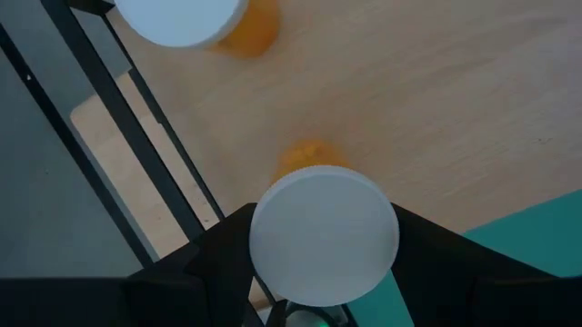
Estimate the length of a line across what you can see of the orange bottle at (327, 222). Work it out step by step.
Actual size ≈ 4.5 cm
Opposite edges: (269, 288), (367, 178)
Size in pixels = √((367 - 269)² + (288 - 178)²) = 147 px
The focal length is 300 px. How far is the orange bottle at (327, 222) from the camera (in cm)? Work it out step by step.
Depth = focal length · actual size / size in pixels = 300 · 4.5 / 147 = 9.2 cm
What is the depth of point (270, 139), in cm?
16.2
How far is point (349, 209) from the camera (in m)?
0.083
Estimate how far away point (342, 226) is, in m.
0.084
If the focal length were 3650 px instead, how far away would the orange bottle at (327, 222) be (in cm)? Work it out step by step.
Depth = focal length · actual size / size in pixels = 3650 · 4.5 / 147 = 111.7 cm
